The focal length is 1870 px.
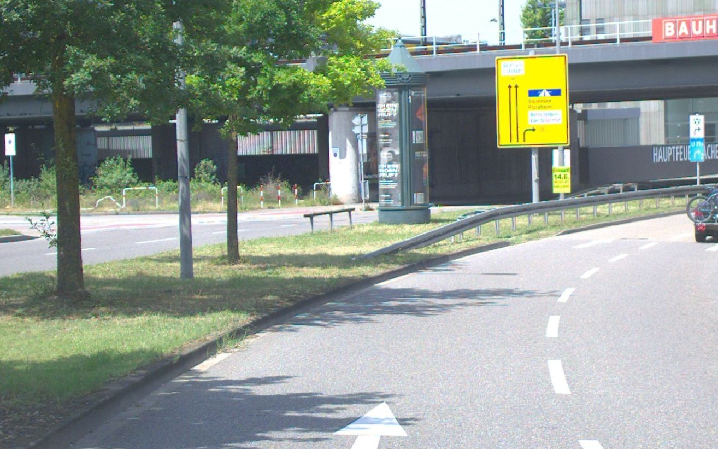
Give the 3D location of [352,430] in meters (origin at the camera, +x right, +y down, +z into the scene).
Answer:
(-0.05, 1.40, 12.75)

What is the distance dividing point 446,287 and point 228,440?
18254 mm

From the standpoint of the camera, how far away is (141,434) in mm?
12352

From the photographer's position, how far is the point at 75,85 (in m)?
20.7

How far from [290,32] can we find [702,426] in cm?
2045

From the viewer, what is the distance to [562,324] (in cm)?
2299

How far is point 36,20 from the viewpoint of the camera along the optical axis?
63.8 ft

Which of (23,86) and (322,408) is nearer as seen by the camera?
(322,408)

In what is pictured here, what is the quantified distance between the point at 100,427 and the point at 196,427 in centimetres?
77

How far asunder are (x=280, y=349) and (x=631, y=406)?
5210 mm

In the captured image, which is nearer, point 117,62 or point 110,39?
point 117,62

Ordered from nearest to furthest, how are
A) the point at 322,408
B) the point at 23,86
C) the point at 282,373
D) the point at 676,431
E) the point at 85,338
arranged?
1. the point at 676,431
2. the point at 322,408
3. the point at 282,373
4. the point at 85,338
5. the point at 23,86

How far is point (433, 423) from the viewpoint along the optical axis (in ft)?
43.8

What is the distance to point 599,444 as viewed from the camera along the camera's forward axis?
12.3m

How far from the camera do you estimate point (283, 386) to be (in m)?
15.6

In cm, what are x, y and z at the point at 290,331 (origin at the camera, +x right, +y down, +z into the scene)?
(-78, 120, 2128)

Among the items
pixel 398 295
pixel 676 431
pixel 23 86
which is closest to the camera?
pixel 676 431

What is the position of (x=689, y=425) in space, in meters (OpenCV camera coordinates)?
(2.38, 1.44, 13.43)

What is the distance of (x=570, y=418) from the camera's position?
45.0ft

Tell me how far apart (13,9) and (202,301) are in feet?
18.9

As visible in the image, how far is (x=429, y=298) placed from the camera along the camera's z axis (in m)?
27.5

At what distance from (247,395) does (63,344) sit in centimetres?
350

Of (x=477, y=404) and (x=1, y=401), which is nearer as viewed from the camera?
(x=1, y=401)
